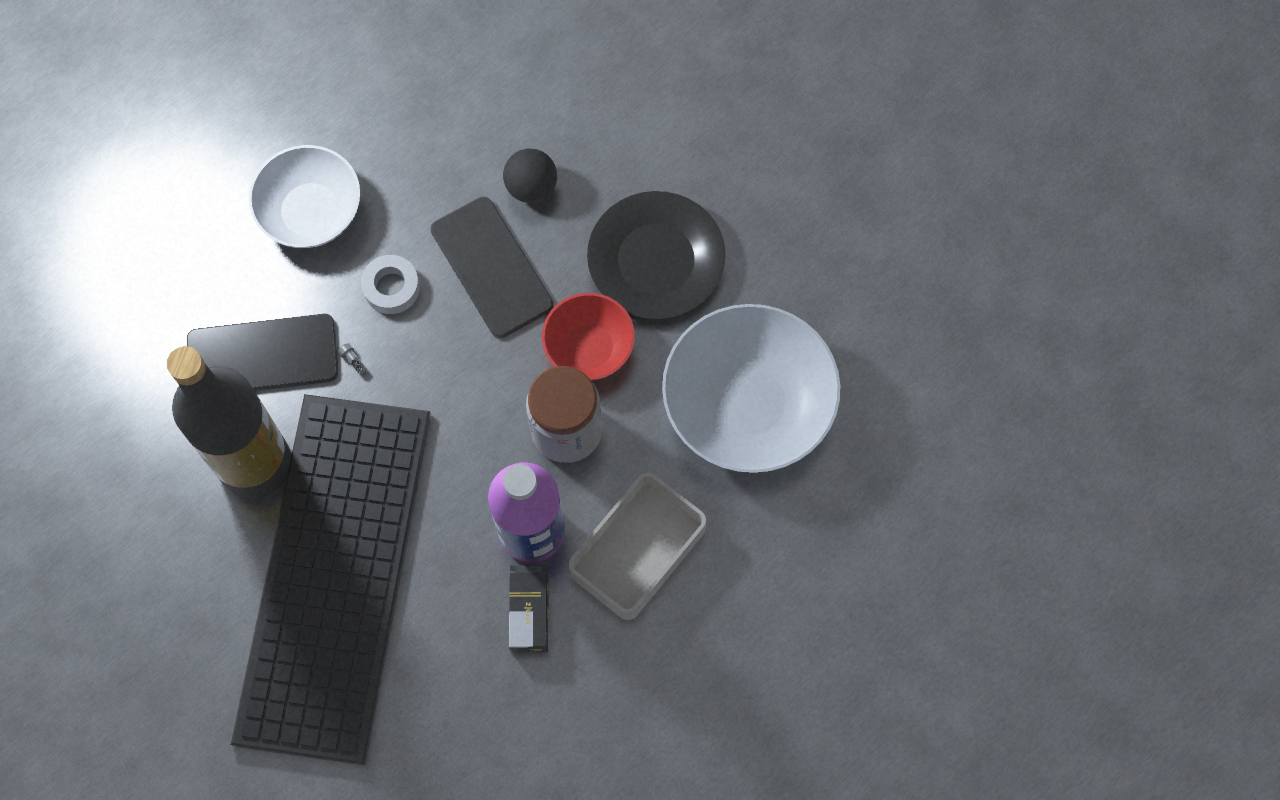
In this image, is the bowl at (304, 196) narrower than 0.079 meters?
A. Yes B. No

B

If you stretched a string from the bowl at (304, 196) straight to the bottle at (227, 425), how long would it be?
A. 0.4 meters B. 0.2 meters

A

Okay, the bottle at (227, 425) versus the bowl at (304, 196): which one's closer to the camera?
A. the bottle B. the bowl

A

